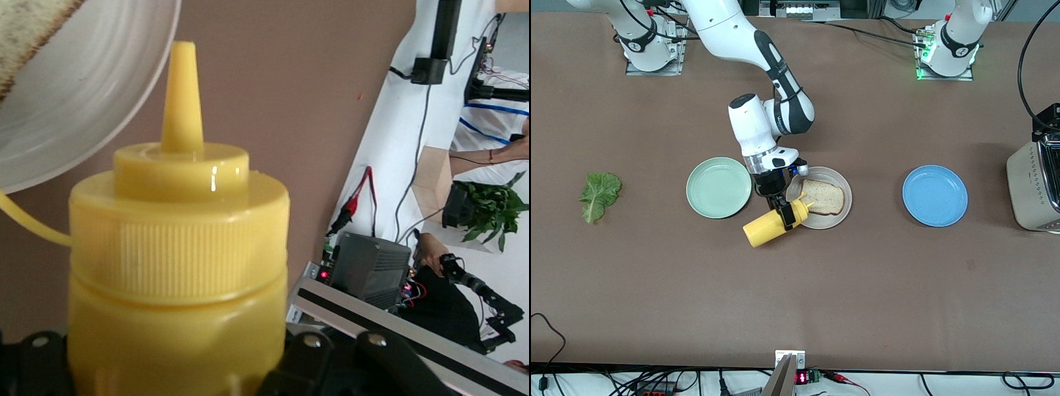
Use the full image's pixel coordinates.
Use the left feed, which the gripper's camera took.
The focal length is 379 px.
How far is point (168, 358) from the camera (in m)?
0.079
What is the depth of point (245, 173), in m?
0.097
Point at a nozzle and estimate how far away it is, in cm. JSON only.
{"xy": [180, 97], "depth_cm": 9.7}
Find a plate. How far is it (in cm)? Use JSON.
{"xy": [114, 76], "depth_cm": 19.2}
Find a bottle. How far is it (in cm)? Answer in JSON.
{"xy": [179, 252], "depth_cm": 7.7}
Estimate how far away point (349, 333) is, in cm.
40.3
